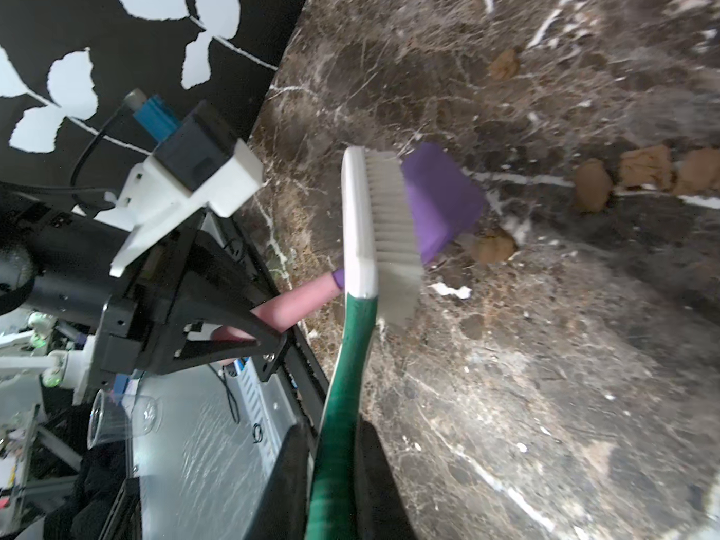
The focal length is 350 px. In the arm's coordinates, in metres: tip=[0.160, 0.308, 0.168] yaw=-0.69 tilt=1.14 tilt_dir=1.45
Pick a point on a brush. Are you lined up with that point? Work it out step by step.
Brush: at (384, 268)
Where the gripper would land, going straight down: (544, 422)
Offset right in the picture ≈ 0.009 m, ignoring height (the point only appears left of the landing spot because of the viewpoint)
Offset up in the picture ≈ 0.047 m
Picture right, in the arm's axes = (cos(yaw), sin(yaw)) = (cos(-0.69), sin(-0.69)) = (0.771, -0.637)
Picture up, in the arm's axes = (-sin(yaw), cos(yaw)) = (0.637, 0.771)
Move = offset right × picture right + offset up × picture up = 0.009 × (0.771, -0.637) + 0.047 × (0.637, 0.771) = (0.037, 0.031) m
New position = tip + move = (0.160, 0.308) + (0.037, 0.031) = (0.197, 0.339) m
Distance to move = √(0.037² + 0.031²) = 0.048 m
Lined up (within 0.02 m)? 0.048 ≥ 0.02, so no
